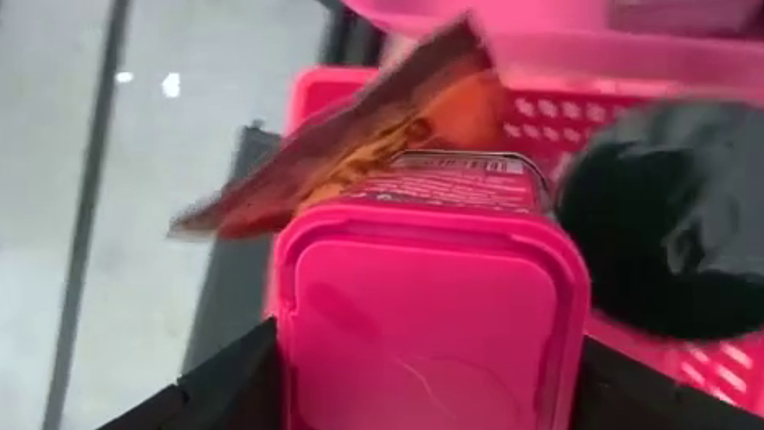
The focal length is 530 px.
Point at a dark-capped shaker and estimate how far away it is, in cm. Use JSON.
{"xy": [697, 220], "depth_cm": 8.7}
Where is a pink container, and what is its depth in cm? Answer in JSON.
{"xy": [422, 352], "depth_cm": 8.0}
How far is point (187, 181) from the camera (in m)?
1.341
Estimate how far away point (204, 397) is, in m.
0.070
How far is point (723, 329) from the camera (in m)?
0.089
